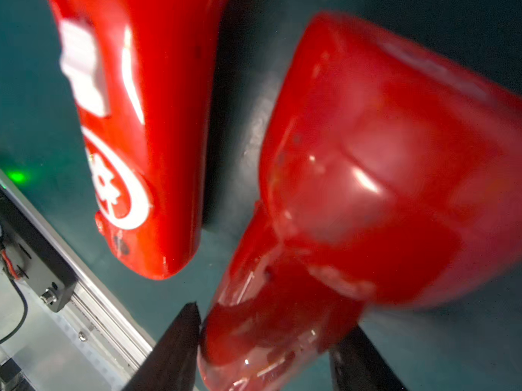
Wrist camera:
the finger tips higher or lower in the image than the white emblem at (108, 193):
Lower
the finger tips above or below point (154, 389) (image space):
Above
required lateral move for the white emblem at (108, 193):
Left
